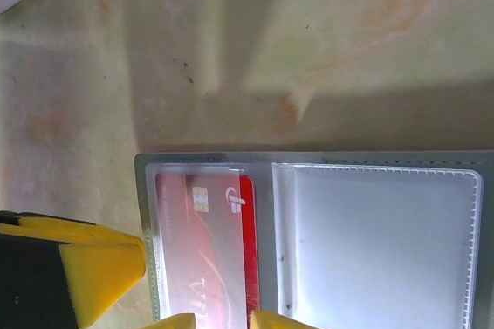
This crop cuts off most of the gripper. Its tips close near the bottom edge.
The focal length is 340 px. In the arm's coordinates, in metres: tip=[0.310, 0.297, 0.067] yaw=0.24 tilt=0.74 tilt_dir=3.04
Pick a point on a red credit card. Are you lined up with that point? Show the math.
Red credit card: at (206, 209)
Going straight down, the gripper lands at: (301, 273)
Gap right in the image ≈ -0.044 m
Gap up in the image ≈ 0.018 m
Image right, in the arm's axes = (cos(yaw), sin(yaw)) = (cos(0.24), sin(0.24)) = (0.971, 0.238)
Image up, in the arm's axes = (-sin(yaw), cos(yaw)) = (-0.238, 0.971)
Move = gap right * image right + gap up * image up = -0.044 * (0.971, 0.238) + 0.018 * (-0.238, 0.971) = (-0.047, 0.007) m
Target = tip + move = (0.310, 0.297) + (-0.047, 0.007) = (0.263, 0.304) m
Distance to move = sqrt((-0.047)^2 + 0.007^2) = 0.048 m
Lined up (within 0.02 m)? 0.048 >= 0.02, so no
